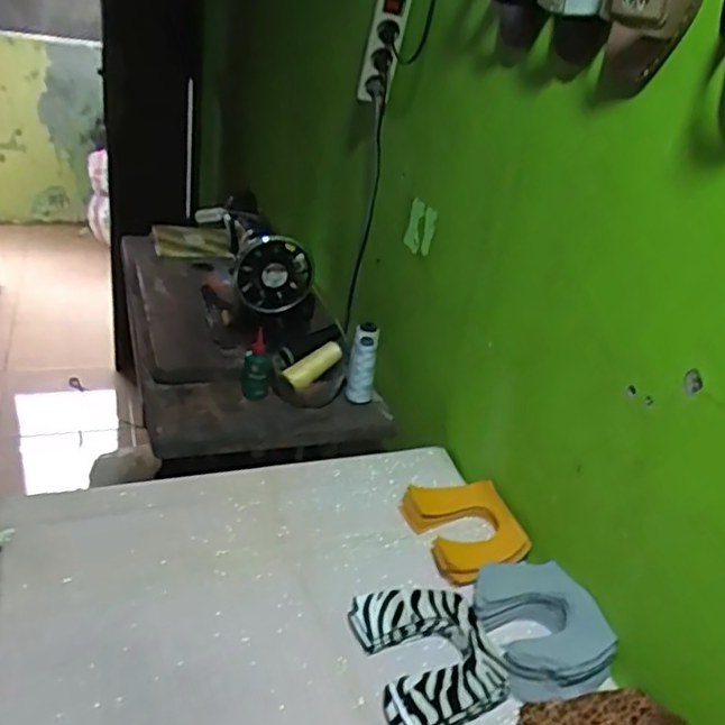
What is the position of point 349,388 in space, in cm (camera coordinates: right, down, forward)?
(-2.2, 4.5, 114.0)

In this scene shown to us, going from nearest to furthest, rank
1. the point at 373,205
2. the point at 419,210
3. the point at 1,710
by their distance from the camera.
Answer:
1. the point at 1,710
2. the point at 419,210
3. the point at 373,205

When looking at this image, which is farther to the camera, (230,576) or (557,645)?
(230,576)

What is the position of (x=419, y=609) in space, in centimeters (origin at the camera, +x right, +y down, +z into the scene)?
(6.2, 26.9, 73.4)

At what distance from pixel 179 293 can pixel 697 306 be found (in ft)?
3.359

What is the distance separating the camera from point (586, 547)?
0.768 m

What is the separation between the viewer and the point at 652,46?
1.923 ft

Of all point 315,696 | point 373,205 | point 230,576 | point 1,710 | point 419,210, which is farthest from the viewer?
point 373,205

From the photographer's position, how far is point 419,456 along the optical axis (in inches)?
39.70

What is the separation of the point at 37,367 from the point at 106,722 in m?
2.095

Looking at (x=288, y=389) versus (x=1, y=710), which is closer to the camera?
(x=1, y=710)

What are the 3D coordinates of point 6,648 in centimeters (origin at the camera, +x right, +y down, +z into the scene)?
(-34.0, 27.3, 64.4)

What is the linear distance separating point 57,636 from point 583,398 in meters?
0.593

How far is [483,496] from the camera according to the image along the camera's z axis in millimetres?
912

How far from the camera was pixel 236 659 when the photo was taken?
27.19 inches

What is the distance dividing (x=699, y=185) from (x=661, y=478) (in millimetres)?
273

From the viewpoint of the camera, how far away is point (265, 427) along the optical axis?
105.5 centimetres

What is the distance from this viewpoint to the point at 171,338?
4.149 ft

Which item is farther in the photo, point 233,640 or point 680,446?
point 233,640

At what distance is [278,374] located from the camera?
1087mm

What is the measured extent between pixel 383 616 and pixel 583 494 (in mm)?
261

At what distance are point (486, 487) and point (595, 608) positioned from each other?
222 mm

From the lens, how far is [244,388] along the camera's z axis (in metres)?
1.121
